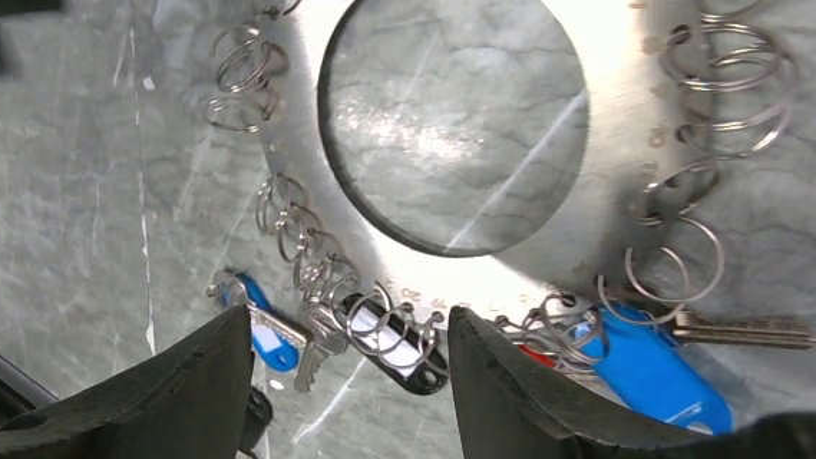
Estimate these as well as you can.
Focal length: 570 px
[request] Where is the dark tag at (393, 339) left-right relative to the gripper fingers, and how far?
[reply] right 1.5 cm
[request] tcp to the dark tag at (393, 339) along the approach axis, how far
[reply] 2.8 cm
